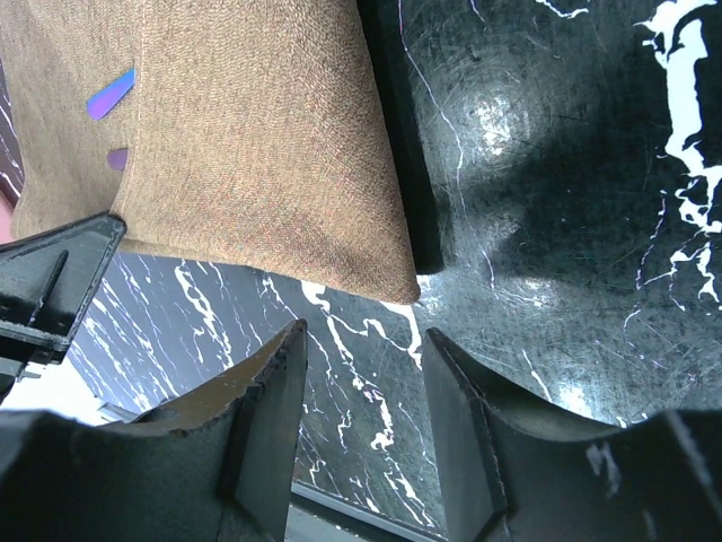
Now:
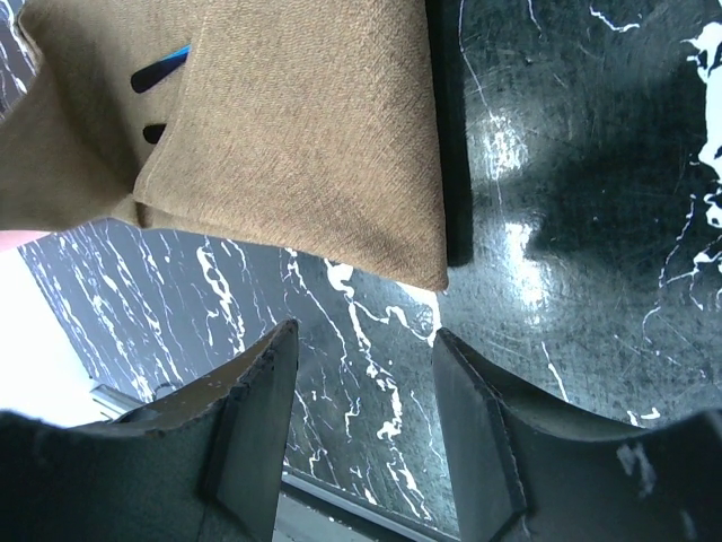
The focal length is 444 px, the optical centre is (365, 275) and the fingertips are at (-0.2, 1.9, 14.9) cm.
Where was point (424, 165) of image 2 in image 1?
[376, 174]
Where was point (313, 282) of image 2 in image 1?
[289, 297]
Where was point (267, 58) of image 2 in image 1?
[206, 76]
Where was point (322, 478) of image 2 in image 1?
[324, 488]
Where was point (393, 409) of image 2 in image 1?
[383, 420]
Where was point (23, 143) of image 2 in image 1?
out of view
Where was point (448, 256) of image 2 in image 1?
[416, 267]
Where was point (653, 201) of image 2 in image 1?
[622, 199]
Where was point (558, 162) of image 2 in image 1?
[519, 162]
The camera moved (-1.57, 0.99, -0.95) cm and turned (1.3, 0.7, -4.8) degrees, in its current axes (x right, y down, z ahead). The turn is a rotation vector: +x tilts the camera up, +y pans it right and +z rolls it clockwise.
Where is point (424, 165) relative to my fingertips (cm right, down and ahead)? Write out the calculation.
Same point in image 1: (376, 174)
Lens distortion: small
Corrected for the turn = (376, 174) rotated by (-1.3, -0.7, 4.8) degrees = (378, 186)
Shift in x = 378 − 424 = -46 px
Pixels from centre = 378 − 365 = 13 px
Depth = (focal length × move right − pixels from centre × move ahead) ÷ shift = (444 × (-1.57) − 13 × (-0.95)) ÷ (-46) = (-697.08 − (-12.35)) ÷ (-46) = -684.73 ÷ (-46) = 14.9 cm
Right of the camera = (x − centre x) × depth ÷ focal length = (424 − 365) × 14.9 ÷ 444 = 2.0 cm
Down from the camera = (y − centre y) × depth ÷ focal length = (165 − 275) × 14.9 ÷ 444 = -3.7 cm
From the fingertips = (right, down, depth) − fingertips = (2.0, -3.7, 14.9) − (-0.2, 1.9, 14.9) = (2.2, -5.6, 0.0) cm
Would closing now pinch that exact spot? no
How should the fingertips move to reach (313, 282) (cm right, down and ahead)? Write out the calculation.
Same point in image 1: (289, 297)
Lens distortion: small
Corrected for the turn = (289, 297) rotated by (-1.3, -0.7, 4.8) degrees = (281, 300)
Shift in x = 281 − 313 = -32 px
Pixels from centre = 281 − 365 = -84 px
Depth = (focal length × move right − pixels from centre × move ahead) ÷ shift = (444 × (-1.57) − (-84) × (-0.95)) ÷ (-32) = (-697.08 − 79.8) ÷ (-32) = -776.88 ÷ (-32) = 24.3 cm
Right of the camera = (x − centre x) × depth ÷ focal length = (313 − 365) × 24.3 ÷ 444 = -2.8 cm
Down from the camera = (y − centre y) × depth ÷ focal length = (282 − 275) × 24.3 ÷ 444 = 0.4 cm
From the fingertips = (right, down, depth) − fingertips = (-2.8, 0.4, 24.3) − (-0.2, 1.9, 14.9) = (-2.6, -1.5, 9.4) cm
Would closing now pinch that exact spot? no
